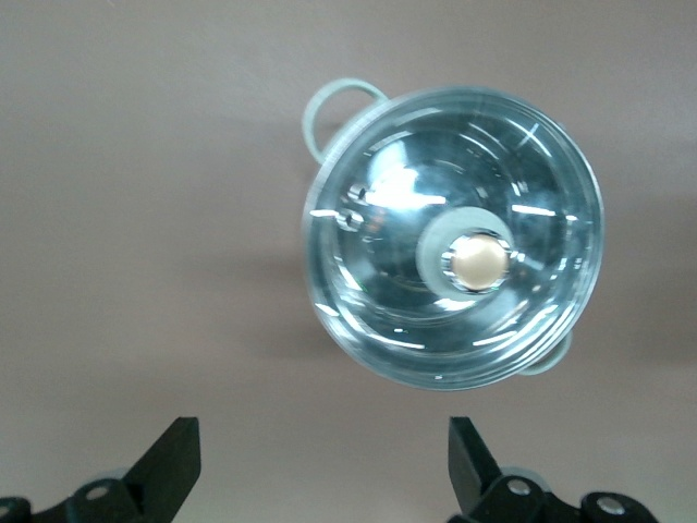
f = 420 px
> What's the left-right, up-down, front-back correction to get the jaws on the beige knob?
right 0.095 m, up 0.058 m and forward 0.119 m
> What planar move lines the claw up with the pale loop handle at (x=344, y=84), no forward motion?
right 0.005 m and up 0.184 m
> Is the pale loop handle at (x=344, y=84) still farther away than 0.27 m along the line the tool tip is pointing? Yes or no?
no
